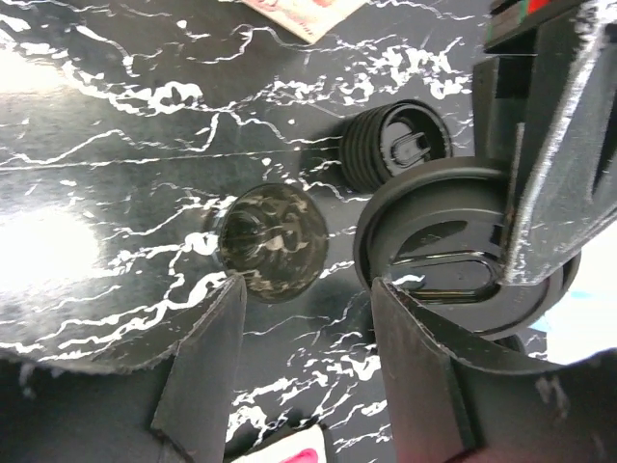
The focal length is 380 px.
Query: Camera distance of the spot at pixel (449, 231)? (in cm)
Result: It's about 14.7 centimetres away.
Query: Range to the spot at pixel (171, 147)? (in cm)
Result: 32.4 centimetres.
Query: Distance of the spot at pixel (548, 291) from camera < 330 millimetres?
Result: yep
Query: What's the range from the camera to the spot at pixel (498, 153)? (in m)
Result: Estimated at 0.144 metres.
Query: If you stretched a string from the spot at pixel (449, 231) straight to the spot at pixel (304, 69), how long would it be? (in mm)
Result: About 291 millimetres, straight-line.
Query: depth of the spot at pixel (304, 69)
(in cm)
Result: It's about 37.9 centimetres away.
